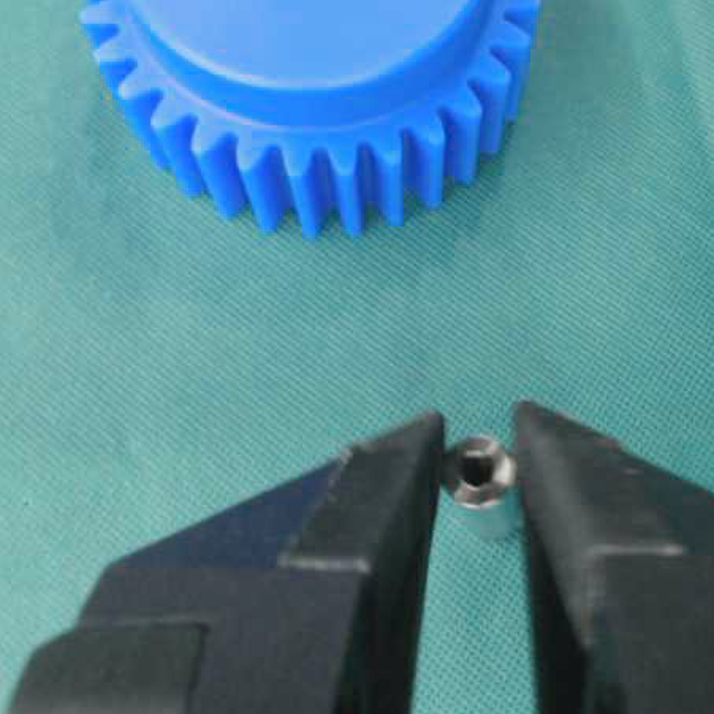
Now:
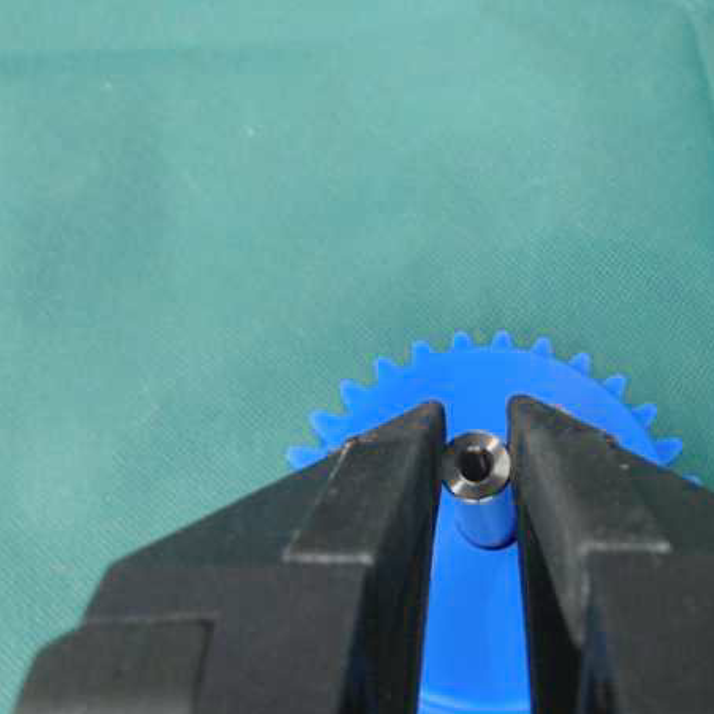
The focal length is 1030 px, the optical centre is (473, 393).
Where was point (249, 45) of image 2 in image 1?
out of view
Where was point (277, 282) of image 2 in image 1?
out of view
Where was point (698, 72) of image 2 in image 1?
out of view
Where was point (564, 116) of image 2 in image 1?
out of view
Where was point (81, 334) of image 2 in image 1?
out of view
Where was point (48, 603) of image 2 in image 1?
out of view
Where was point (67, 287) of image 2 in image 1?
out of view
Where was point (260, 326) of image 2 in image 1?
out of view
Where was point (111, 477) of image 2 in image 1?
out of view
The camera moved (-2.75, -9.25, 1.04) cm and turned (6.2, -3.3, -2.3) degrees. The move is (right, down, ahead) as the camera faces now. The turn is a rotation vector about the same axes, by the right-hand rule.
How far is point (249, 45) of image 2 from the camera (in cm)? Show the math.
Same point in image 1: out of view, so can't triangulate
Depth by eye: about 23.4 cm
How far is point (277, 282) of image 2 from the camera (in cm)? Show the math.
Same point in image 1: out of view, so can't triangulate
Depth by eye: about 21.8 cm
